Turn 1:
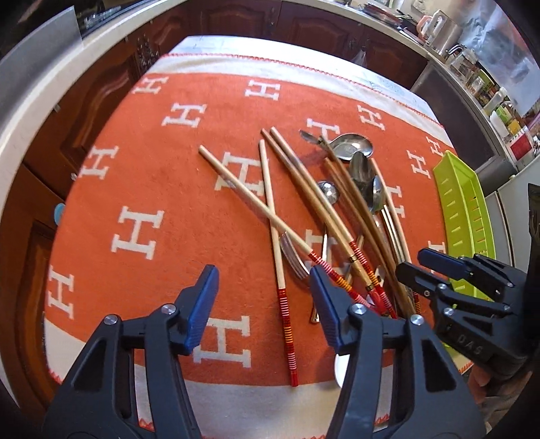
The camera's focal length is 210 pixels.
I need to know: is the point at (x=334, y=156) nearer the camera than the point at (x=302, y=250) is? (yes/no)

no

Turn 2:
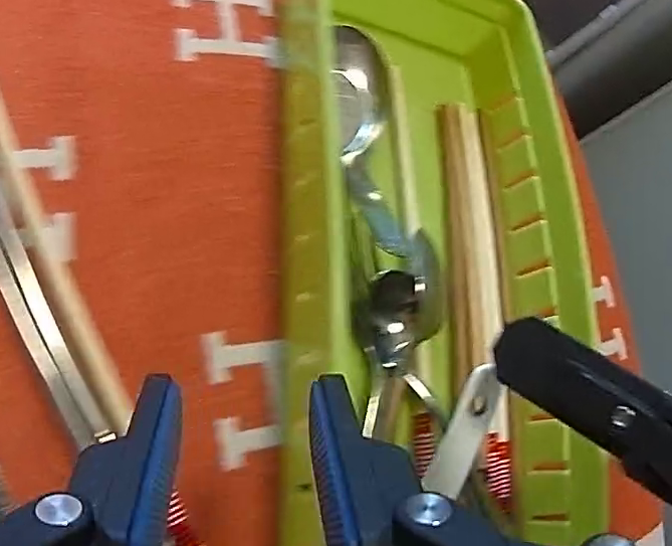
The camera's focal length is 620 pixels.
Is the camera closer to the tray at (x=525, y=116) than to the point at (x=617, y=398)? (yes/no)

no

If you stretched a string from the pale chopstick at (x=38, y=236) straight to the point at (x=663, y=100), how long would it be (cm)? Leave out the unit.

65.3

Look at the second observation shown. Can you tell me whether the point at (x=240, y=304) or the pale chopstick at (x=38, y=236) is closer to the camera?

pale chopstick at (x=38, y=236)

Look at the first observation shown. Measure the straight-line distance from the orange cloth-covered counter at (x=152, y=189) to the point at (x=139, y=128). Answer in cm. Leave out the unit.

9.4

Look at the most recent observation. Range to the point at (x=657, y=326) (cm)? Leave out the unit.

63.8

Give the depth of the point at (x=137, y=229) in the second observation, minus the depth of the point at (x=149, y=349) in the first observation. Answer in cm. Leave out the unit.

14.5

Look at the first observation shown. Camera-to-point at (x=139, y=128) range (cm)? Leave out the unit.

20.2

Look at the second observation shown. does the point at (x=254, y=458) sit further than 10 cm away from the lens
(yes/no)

yes

